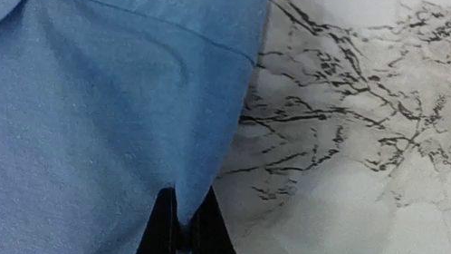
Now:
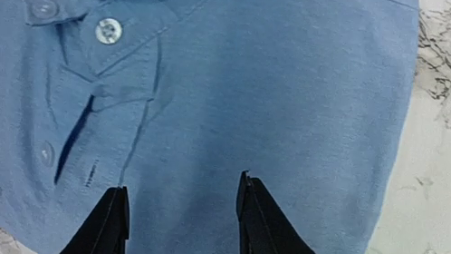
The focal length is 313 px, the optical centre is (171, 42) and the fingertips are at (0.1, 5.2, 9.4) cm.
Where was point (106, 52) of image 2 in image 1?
out of view
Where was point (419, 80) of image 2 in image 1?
[348, 147]
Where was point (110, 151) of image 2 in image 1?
out of view
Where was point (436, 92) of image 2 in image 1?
[380, 160]
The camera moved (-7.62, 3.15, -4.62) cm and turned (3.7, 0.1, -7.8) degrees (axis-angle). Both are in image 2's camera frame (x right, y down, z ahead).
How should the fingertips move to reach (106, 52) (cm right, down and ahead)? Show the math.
Same point in image 1: out of view, so can't triangulate
Depth by eye ≈ 13.7 cm
Right of the camera = (x - centre x) × depth / focal length = (106 - 171) × 13.7 / 313 = -2.8 cm
Down from the camera = (y - centre y) × depth / focal length = (52 - 42) × 13.7 / 313 = 0.4 cm
From the fingertips = (right, down, depth) - fingertips = (-2.8, 0.4, 13.7) - (0.1, 5.2, 9.4) = (-2.9, -4.8, 4.3) cm
Between the fingers? no
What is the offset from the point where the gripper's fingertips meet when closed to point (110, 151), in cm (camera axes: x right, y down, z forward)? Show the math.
Same point in image 1: out of view, so can't triangulate
Depth by eye ≈ 12.9 cm
Right of the camera ≈ -2.7 cm
Down from the camera ≈ 4.7 cm
From the fingertips = (right, down, depth) - fingertips = (-2.7, 4.7, 12.9) - (0.1, 5.2, 9.4) = (-2.8, -0.5, 3.5) cm
Between the fingers? no
